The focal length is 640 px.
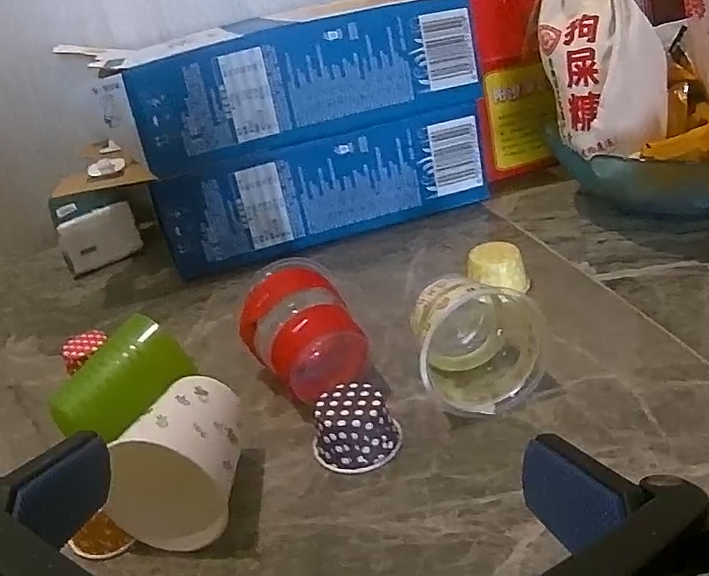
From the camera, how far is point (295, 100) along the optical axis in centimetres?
54.6

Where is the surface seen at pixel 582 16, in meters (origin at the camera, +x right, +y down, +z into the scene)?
(0.194, -0.225, 0.489)

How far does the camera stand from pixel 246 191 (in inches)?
22.54

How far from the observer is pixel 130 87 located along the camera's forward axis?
50.2 centimetres

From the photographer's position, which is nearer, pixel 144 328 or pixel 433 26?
pixel 144 328

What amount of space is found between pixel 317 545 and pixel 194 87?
15.07 inches

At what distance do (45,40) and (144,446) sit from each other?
0.621m

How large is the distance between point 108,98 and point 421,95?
0.278m

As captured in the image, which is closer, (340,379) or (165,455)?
(165,455)

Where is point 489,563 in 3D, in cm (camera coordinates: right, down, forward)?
(6.3, 12.5, 27.3)

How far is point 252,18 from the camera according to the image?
75.7cm

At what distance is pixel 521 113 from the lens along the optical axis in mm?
630

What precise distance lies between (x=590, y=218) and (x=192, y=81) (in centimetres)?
36.5

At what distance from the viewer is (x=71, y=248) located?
656mm

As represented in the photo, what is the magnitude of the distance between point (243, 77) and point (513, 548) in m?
0.423

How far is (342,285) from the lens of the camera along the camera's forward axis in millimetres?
534

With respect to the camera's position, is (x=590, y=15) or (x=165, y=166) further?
(x=165, y=166)

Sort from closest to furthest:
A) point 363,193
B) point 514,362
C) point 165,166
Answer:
point 514,362
point 165,166
point 363,193

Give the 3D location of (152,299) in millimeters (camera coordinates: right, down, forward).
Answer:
(-186, 11, 582)

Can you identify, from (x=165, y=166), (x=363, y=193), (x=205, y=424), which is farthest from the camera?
(x=363, y=193)

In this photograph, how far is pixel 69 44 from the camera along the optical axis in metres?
0.703

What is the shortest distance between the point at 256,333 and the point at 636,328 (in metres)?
0.247

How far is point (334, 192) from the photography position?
23.38 inches
